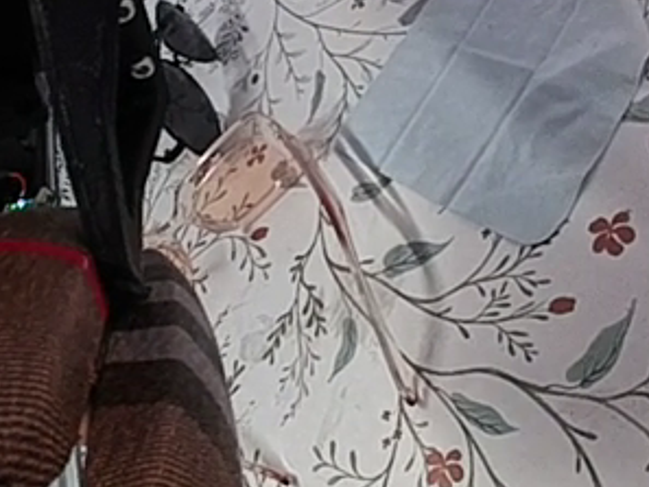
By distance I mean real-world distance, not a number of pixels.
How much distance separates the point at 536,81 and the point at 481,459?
0.488ft

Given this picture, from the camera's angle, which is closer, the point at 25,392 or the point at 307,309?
the point at 25,392

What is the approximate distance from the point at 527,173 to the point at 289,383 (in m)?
0.13

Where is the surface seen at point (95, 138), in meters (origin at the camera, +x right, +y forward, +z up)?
(-0.044, 0.138, 0.020)

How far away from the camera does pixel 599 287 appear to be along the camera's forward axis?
234mm

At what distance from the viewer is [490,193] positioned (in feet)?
0.92

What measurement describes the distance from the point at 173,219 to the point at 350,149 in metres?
0.13

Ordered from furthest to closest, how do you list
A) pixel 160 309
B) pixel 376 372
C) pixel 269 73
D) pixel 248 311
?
pixel 269 73, pixel 248 311, pixel 376 372, pixel 160 309

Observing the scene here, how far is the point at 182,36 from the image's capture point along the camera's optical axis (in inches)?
18.00

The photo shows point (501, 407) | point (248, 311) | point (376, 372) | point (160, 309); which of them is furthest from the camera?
point (248, 311)

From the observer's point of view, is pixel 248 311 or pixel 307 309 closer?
pixel 307 309

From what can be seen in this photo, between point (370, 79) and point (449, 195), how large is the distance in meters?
0.10

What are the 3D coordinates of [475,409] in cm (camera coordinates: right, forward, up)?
(5.1, 24.5, -5.6)

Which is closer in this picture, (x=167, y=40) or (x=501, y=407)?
(x=501, y=407)

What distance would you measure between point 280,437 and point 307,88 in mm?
190

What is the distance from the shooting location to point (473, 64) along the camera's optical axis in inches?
12.48

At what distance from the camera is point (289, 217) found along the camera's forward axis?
0.36 metres

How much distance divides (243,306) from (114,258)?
0.22m

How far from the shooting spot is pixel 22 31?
170 millimetres

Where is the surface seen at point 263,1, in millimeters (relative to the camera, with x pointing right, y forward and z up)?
(-40, 476, 161)

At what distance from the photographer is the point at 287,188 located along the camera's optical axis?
36.8 cm

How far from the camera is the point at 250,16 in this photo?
478 mm

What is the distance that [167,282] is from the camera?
146mm
